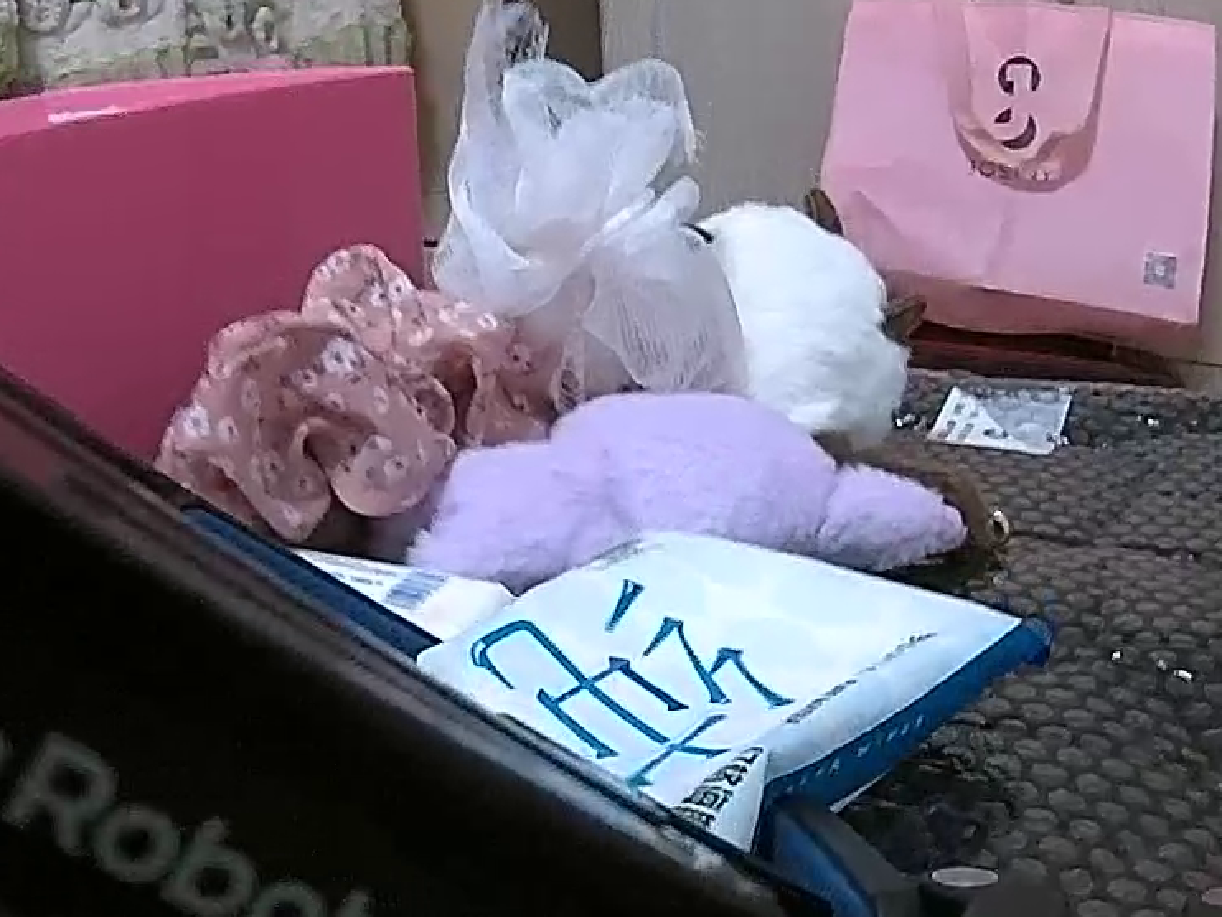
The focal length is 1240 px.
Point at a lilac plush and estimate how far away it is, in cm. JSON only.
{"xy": [627, 465], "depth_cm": 26.0}
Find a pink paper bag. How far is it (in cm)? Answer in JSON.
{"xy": [1011, 152], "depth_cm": 86.7}
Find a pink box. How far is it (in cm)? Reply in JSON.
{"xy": [86, 235], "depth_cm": 30.5}
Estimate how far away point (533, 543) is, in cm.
24.8
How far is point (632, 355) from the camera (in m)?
0.30
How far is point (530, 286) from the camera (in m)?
0.28
